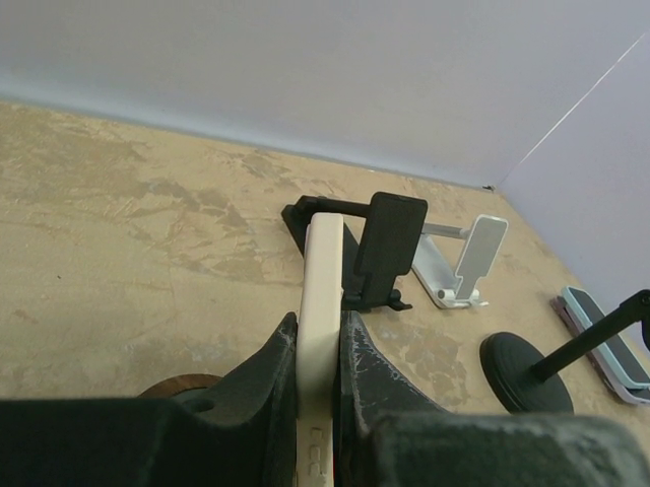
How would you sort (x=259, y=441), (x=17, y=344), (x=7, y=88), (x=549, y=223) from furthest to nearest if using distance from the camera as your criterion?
(x=549, y=223)
(x=7, y=88)
(x=17, y=344)
(x=259, y=441)

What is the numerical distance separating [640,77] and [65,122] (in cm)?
88.7

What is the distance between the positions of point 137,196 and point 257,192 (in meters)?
0.116

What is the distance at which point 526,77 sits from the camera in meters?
0.670

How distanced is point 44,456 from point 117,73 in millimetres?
414

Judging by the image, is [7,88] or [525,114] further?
[525,114]

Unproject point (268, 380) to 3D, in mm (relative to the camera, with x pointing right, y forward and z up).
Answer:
(-11, 90, -28)

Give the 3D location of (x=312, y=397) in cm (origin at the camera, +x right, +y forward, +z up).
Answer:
(-0.3, 11.3, -4.0)

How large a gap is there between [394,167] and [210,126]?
31.3cm

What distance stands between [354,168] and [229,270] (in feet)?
0.964

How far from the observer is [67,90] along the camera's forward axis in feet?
1.211

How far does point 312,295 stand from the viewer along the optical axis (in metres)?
0.130

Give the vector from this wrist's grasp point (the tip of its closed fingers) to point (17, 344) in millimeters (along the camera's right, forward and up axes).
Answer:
(-149, 70, -23)

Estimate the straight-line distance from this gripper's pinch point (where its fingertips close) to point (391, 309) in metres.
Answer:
0.262

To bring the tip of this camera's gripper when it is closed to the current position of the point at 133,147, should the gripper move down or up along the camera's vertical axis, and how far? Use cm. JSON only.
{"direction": "up", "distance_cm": 10.5}

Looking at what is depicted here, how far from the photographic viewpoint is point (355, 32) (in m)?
0.456

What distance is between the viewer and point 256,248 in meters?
0.360

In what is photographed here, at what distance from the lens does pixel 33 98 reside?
357 mm

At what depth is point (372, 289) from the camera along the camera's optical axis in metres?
0.356

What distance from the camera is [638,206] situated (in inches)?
29.38

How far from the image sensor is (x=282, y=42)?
0.427 m

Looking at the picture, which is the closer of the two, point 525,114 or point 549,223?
point 525,114

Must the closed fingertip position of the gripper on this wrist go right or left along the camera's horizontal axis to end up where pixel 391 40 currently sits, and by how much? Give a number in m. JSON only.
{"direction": "right", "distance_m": 0.074}

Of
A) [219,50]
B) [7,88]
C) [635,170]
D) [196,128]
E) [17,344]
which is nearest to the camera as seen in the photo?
[17,344]

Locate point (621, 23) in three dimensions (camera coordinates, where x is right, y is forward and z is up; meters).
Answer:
(0.483, 0.681, 0.359)

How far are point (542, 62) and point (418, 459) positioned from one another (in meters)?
0.770

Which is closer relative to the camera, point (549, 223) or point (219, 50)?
point (219, 50)
